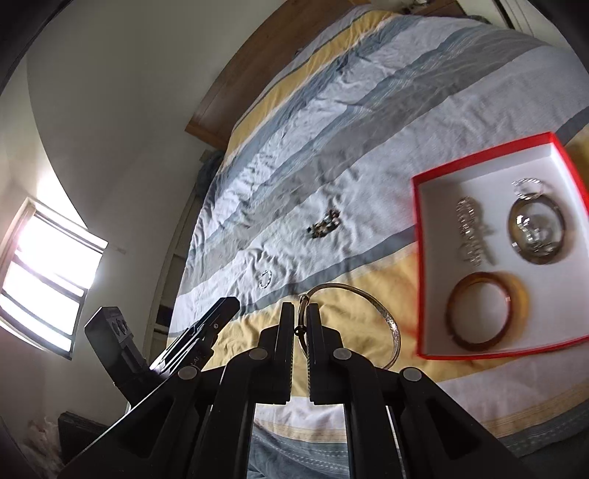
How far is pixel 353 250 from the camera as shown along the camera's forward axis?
327 millimetres

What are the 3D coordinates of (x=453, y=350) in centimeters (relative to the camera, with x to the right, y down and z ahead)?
(14.9, 9.6, 16.8)

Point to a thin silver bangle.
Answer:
[386, 324]

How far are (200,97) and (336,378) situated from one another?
6.991 feet

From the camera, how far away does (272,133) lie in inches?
37.09

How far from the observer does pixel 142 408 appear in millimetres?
43

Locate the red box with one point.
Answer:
(437, 258)

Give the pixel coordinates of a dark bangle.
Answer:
(535,232)

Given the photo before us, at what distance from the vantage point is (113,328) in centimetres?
14.2

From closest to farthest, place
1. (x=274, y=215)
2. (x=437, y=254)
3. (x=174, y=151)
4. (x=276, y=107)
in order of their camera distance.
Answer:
1. (x=437, y=254)
2. (x=274, y=215)
3. (x=276, y=107)
4. (x=174, y=151)

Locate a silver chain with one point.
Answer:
(469, 230)

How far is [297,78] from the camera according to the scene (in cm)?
105.3

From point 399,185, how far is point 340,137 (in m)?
0.254

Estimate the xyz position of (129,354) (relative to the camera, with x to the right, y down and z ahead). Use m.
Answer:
(-0.151, 0.091, 0.143)

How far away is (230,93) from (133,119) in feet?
3.556

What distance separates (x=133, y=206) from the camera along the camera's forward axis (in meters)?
1.526

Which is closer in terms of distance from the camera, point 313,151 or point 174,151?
point 313,151

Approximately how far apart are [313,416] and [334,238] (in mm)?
276

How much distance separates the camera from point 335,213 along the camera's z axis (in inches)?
15.17

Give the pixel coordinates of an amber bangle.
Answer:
[478,313]

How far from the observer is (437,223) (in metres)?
0.233

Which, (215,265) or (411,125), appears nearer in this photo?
(411,125)
